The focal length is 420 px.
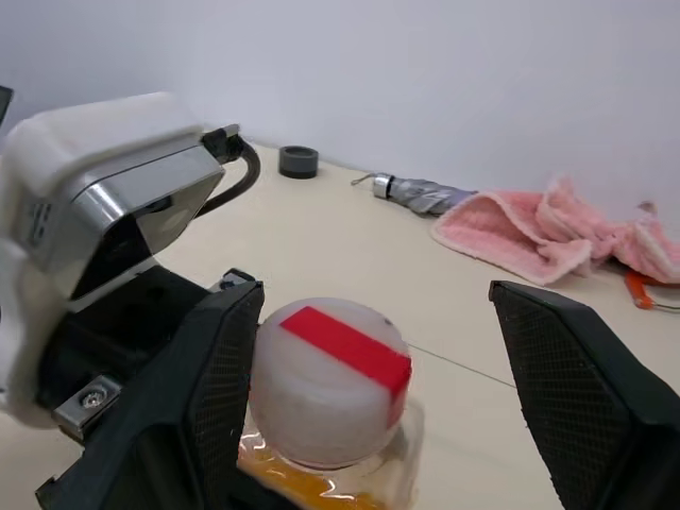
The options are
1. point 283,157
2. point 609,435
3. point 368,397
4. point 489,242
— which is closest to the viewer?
point 609,435

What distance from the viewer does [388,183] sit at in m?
0.63

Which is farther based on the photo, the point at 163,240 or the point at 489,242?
the point at 489,242

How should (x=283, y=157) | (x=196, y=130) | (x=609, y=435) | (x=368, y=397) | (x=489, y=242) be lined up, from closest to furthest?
1. (x=609, y=435)
2. (x=368, y=397)
3. (x=196, y=130)
4. (x=489, y=242)
5. (x=283, y=157)

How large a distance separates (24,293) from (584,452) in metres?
0.14

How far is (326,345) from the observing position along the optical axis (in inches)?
4.02

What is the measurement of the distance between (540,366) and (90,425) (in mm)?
112

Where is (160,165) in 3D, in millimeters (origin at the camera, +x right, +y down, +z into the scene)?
(-45, -23, 107)

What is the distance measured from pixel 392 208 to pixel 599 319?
55.2cm

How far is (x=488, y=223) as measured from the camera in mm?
559

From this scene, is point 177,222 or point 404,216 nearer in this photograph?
point 177,222

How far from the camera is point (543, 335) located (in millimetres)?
79

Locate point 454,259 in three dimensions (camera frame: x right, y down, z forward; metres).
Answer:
(0.143, 0.004, 0.507)

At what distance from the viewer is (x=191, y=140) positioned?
4.65 inches

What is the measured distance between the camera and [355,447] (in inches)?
3.83

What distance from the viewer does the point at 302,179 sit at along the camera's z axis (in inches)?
26.76

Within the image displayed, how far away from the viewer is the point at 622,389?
0.06 metres

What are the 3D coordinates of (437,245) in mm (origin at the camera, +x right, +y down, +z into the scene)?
(129, -13, 534)

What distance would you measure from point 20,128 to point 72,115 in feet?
0.04

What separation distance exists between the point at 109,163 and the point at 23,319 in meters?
0.06

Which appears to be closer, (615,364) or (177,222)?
(615,364)

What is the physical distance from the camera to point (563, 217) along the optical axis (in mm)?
501
